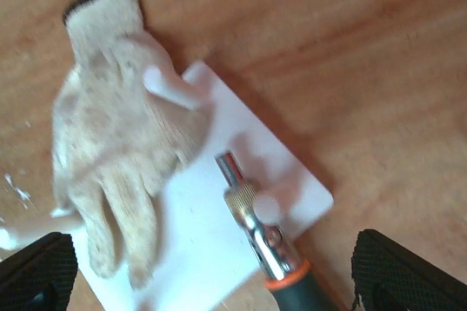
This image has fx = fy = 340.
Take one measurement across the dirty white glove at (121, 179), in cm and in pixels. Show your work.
True span ≈ 17.4 cm
Opposite edges: (108, 276), (142, 24)
Span in pixels = sqrt((142 - 108)^2 + (276 - 24)^2) = 254 px
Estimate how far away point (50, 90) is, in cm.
27.6
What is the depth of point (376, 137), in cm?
19.4
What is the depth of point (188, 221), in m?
0.21
